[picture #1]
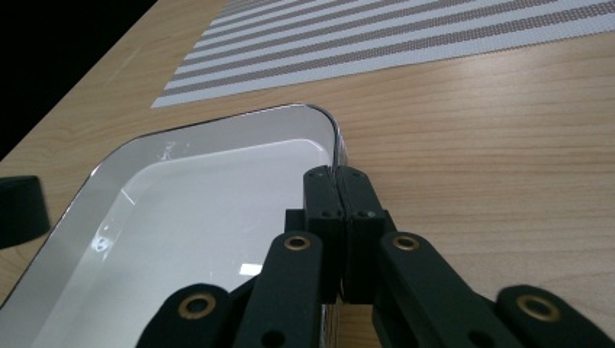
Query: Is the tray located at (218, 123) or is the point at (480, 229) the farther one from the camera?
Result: the tray located at (218, 123)
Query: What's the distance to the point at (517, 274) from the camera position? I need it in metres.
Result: 0.107 m
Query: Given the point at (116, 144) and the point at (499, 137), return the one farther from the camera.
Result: the point at (116, 144)
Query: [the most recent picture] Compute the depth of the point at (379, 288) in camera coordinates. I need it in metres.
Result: 0.074 m
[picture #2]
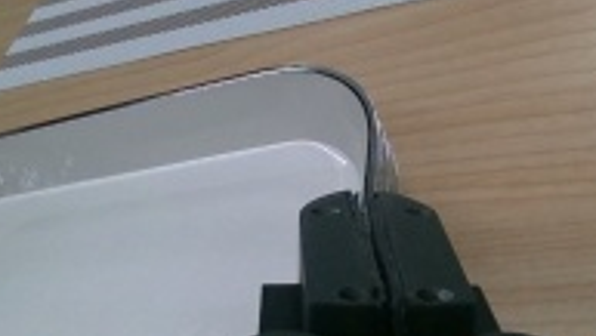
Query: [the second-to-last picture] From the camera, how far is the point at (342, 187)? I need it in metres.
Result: 0.089 m
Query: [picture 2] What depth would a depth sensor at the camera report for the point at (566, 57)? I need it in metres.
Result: 0.171 m
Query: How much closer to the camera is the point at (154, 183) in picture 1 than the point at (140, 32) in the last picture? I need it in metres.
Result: 0.073 m
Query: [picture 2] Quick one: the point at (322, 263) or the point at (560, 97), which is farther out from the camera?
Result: the point at (560, 97)
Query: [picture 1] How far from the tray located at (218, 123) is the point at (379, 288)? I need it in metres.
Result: 0.141 m
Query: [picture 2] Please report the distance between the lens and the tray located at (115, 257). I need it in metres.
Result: 0.180 m
